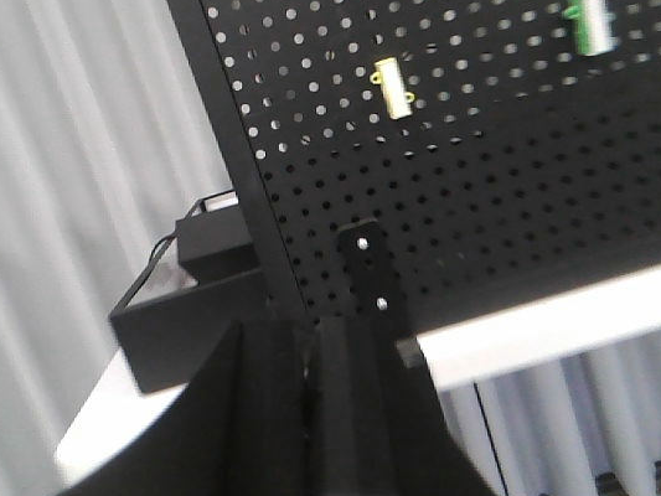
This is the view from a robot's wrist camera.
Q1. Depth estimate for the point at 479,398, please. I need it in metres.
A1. 1.223 m.

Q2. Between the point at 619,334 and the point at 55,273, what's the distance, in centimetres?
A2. 101.0 cm.

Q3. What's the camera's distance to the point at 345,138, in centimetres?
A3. 40.8 cm.

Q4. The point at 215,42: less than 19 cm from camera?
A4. No.

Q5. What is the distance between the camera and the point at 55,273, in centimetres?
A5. 114.3 cm.

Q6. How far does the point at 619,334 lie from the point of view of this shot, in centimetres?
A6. 42.6 cm.

